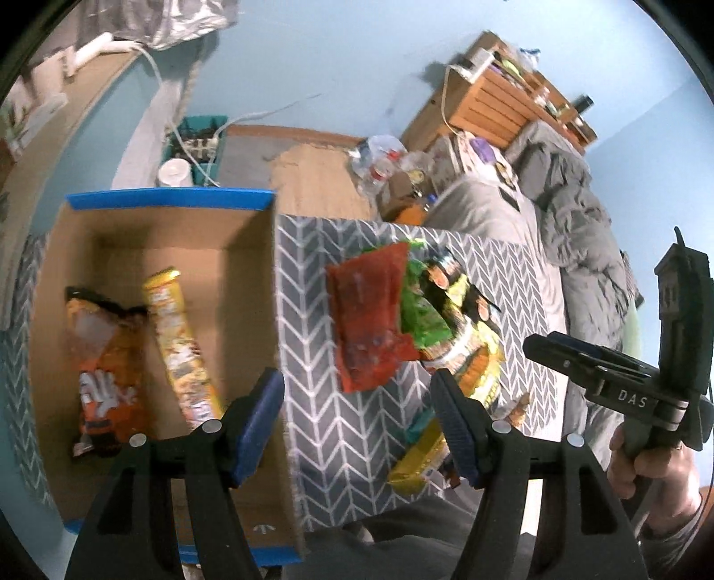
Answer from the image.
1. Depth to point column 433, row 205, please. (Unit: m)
1.126 metres.
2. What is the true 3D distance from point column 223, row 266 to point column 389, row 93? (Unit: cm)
127.2 centimetres.
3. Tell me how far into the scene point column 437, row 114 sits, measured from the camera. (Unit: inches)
41.2 inches.
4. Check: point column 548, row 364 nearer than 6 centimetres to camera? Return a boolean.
False
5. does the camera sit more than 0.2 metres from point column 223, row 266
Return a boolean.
True
